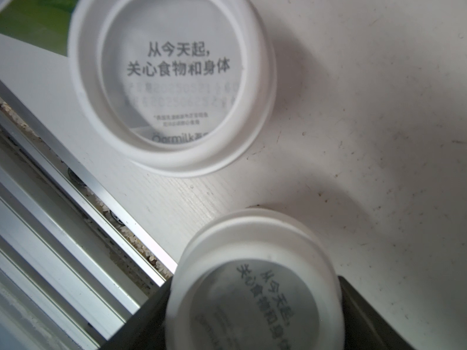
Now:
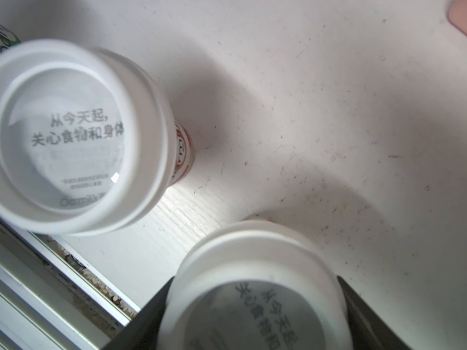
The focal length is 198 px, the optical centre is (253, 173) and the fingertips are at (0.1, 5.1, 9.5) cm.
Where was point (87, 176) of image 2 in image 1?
[183, 113]
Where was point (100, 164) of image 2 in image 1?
[198, 102]
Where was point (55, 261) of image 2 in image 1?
[94, 216]
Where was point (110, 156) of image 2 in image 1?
[210, 95]
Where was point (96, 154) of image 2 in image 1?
[193, 91]
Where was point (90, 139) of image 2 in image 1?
[189, 74]
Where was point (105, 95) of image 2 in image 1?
[214, 26]
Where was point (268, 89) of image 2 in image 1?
[336, 57]
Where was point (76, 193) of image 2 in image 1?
[169, 130]
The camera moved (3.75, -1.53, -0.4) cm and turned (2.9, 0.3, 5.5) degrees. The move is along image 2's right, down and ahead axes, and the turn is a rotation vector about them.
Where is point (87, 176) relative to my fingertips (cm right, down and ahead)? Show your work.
Same point in image 1: (183, 113)
Lens distortion: small
Without the rotation = (183, 113) rotated by (-2.9, -0.3, -5.5) degrees = (178, 131)
Shift in x = 178 - 87 = 91 px
Pixels from centre = 178 - 253 = -75 px
Depth = (focal length * move right - pixels from centre * move ahead) / shift = (198 * 3.75 - (-75) * (-0.4)) / 91 = (742.5 - 30) / 91 = 712.5 / 91 = 7.8 cm
Right of the camera = (x - centre x) * depth / focal length = (87 - 253) * 7.8 / 198 = -6.5 cm
Down from the camera = (y - centre y) * depth / focal length = (176 - 173) * 7.8 / 198 = 0.1 cm
Offset = (right, down, depth) - fingertips = (-6.5, 0.1, 7.8) - (0.1, 5.1, 9.5) = (-6.6, -5.0, -1.7) cm
Between the fingers? no
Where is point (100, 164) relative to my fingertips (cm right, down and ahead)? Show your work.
Same point in image 1: (198, 102)
Lens distortion: small
Without the rotation = (198, 102) rotated by (-2.9, -0.3, -5.5) degrees = (192, 119)
Shift in x = 192 - 100 = 92 px
Pixels from centre = 192 - 253 = -61 px
Depth = (focal length * move right - pixels from centre * move ahead) / shift = (198 * 3.75 - (-61) * (-0.4)) / 92 = (742.5 - 24.4) / 92 = 718.1 / 92 = 7.8 cm
Right of the camera = (x - centre x) * depth / focal length = (100 - 253) * 7.8 / 198 = -6.0 cm
Down from the camera = (y - centre y) * depth / focal length = (164 - 173) * 7.8 / 198 = -0.4 cm
Offset = (right, down, depth) - fingertips = (-6.0, -0.4, 7.8) - (0.1, 5.1, 9.5) = (-6.1, -5.5, -1.7) cm
Between the fingers? no
